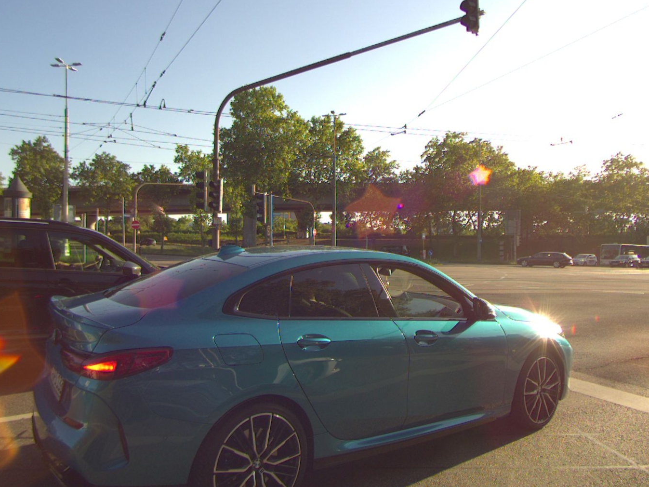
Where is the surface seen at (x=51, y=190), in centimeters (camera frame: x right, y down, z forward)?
(-4362, -812, 7289)

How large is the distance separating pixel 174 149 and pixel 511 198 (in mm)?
47043

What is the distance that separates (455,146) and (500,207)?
1041cm

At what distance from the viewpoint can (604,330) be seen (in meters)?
8.67

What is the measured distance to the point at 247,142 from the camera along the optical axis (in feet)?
149

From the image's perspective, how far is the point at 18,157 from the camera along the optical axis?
63362 mm

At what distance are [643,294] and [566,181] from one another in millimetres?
65578

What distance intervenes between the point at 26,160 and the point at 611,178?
91744 mm

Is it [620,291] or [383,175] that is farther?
[383,175]

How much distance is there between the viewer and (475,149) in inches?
2708

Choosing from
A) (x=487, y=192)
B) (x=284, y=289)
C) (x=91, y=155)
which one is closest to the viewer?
(x=284, y=289)

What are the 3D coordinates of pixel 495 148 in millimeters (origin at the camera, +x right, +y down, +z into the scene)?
(28528, -15243, 81972)

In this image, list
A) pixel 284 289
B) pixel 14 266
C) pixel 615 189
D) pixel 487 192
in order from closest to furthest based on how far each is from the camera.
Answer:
pixel 284 289, pixel 14 266, pixel 487 192, pixel 615 189

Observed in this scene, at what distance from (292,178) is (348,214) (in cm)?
2474

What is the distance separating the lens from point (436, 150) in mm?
72901

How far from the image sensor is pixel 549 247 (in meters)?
76.0

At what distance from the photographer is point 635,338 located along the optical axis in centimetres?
807

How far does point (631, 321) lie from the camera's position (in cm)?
990

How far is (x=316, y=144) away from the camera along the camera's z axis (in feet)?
181

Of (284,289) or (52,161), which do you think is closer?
(284,289)

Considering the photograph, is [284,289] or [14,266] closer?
[284,289]

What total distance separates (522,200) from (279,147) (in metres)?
37.8

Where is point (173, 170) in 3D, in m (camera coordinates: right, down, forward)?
(-18.53, -8.51, 56.91)
